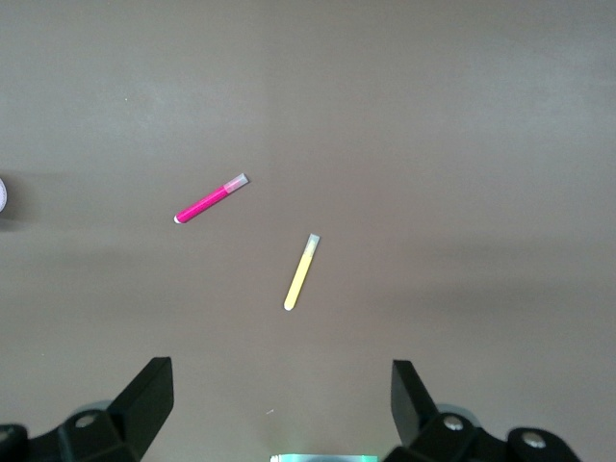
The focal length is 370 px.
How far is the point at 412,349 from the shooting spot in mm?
626

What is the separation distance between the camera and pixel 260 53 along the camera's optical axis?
54.5 centimetres

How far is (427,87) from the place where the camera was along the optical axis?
0.545 metres

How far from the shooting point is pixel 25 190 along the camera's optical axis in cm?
59.9

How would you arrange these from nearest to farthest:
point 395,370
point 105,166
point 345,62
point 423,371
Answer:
point 395,370 → point 345,62 → point 105,166 → point 423,371

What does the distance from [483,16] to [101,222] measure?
2.167 ft

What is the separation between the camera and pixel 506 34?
52.7 centimetres

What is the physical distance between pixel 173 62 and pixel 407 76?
1.141 ft

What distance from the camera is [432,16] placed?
0.527m

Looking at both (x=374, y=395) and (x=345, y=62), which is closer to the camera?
(x=345, y=62)

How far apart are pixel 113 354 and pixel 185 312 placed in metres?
0.158

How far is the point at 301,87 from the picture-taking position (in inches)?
21.74

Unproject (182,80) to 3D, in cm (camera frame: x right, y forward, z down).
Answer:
(-19.3, 55.7, -22.9)

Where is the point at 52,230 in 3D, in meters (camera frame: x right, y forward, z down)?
(-0.427, 0.611, -0.003)

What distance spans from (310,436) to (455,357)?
0.294 meters

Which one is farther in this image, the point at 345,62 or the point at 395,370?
the point at 345,62

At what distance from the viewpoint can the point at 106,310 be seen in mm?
634

